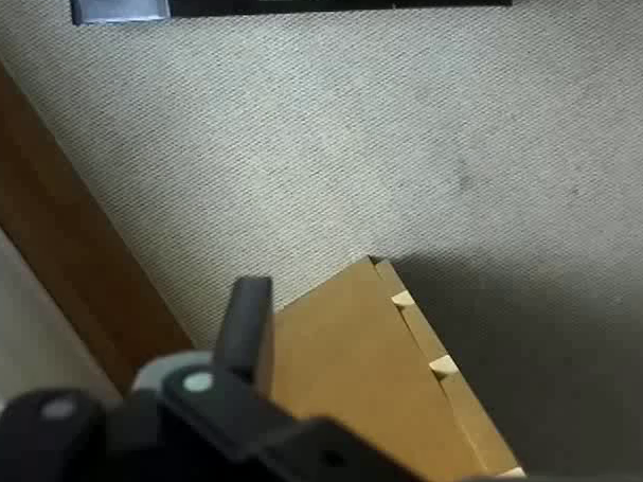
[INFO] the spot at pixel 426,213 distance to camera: 127 centimetres
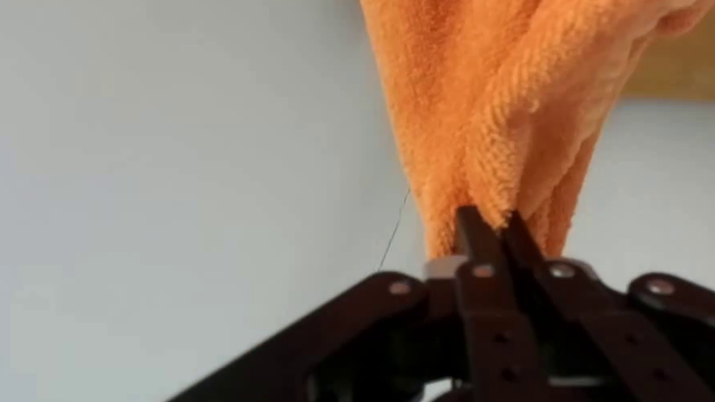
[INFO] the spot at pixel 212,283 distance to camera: 62 centimetres
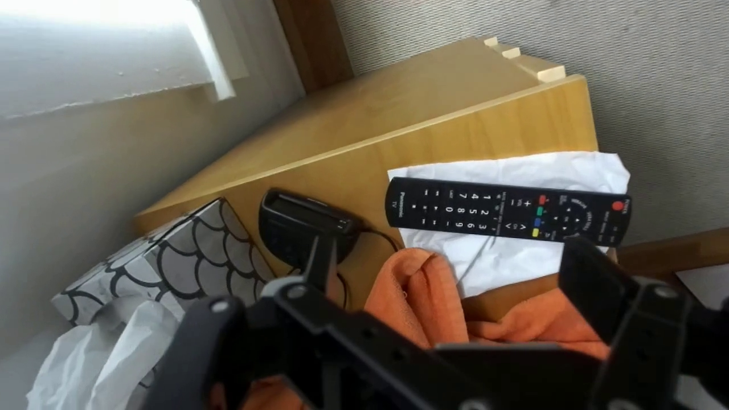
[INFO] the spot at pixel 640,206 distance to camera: 118 centimetres
